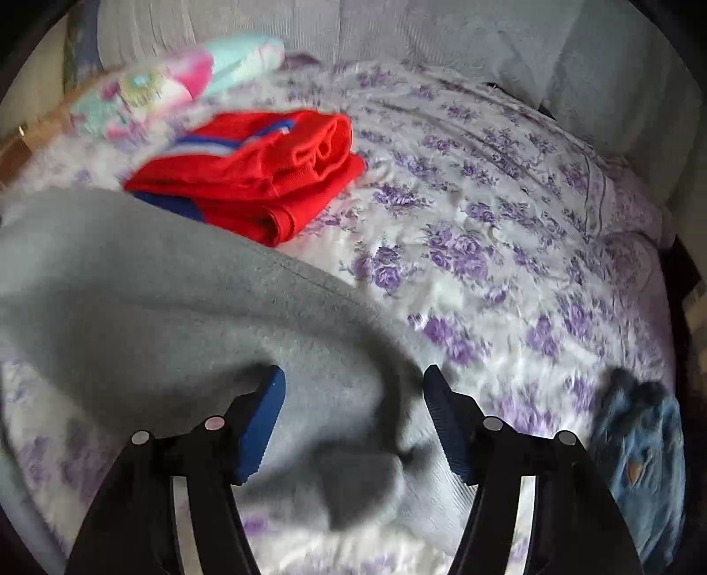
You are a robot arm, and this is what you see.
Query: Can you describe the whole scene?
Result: The view looks down at a bed covered in white fabric with purple flowers, with two black gripper fingers in the foreground. A grey piece of clothing is spread out in front of the gripper, with a folded red and blue item behind it and blue denim at the right. A colorful patterned item in pink and mint green lies at the back left.
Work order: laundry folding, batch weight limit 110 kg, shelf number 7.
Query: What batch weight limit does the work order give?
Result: 110 kg
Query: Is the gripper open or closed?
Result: It is open.
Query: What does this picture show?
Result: A gripper is held over a bed with a purple and white floral cover, where a grey garment, a folded red cloth item and some blue denim are lying.
Query: Along the viewing direction, how far away is the surface at x=235, y=143, in centimeters?
Result: 20.9cm
